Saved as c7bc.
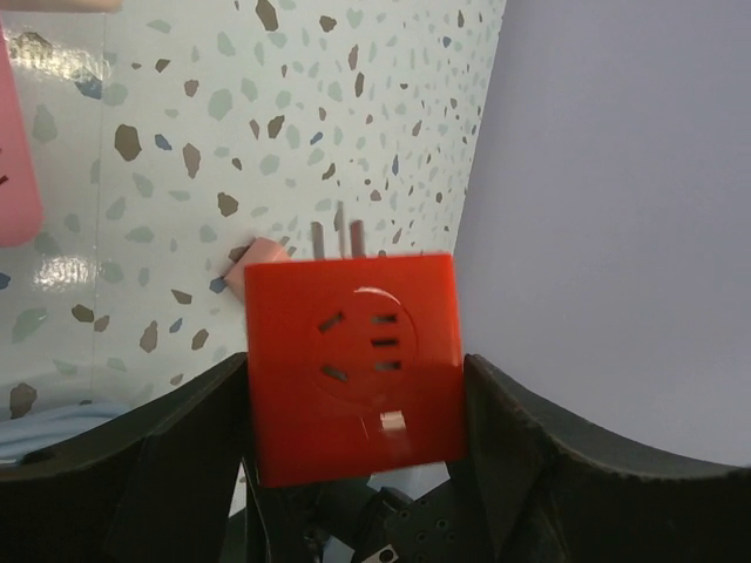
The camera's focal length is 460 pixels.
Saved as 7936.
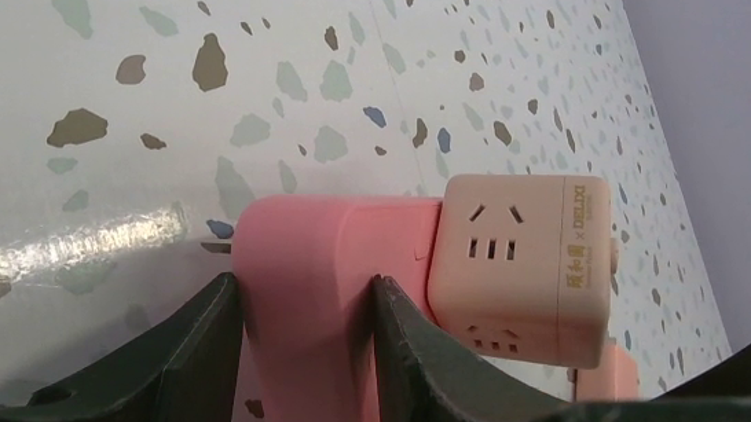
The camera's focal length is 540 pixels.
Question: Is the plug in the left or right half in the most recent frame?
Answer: Right

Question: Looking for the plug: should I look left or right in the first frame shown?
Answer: Left

